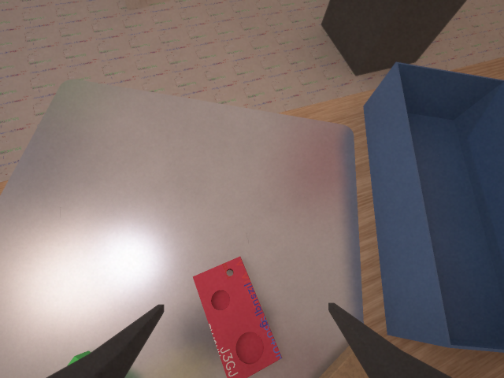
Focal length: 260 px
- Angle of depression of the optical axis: 66 degrees
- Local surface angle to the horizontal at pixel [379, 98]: 90 degrees
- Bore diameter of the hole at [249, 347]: 0.022 m
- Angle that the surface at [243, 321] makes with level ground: 0 degrees
